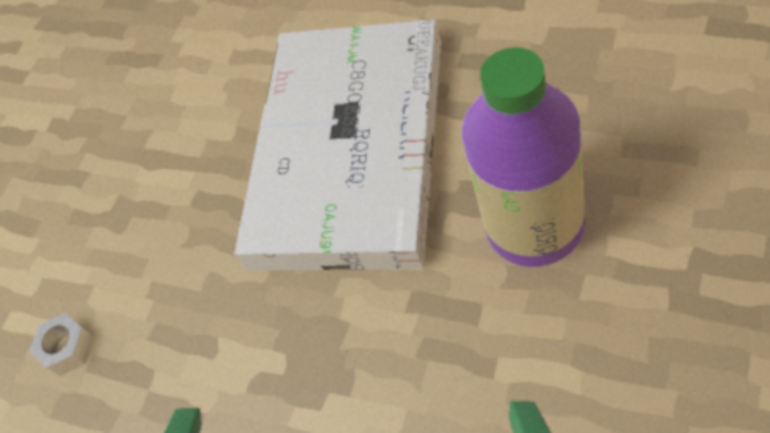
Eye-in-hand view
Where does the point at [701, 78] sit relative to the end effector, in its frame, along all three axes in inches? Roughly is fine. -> right by 9 inches / up by 0 inches / forward by 15 inches
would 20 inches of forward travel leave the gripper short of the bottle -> no
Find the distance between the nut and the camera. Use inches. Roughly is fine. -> 22 inches
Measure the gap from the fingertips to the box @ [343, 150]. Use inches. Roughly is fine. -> 15 inches
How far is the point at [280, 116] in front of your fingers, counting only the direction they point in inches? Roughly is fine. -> 16 inches
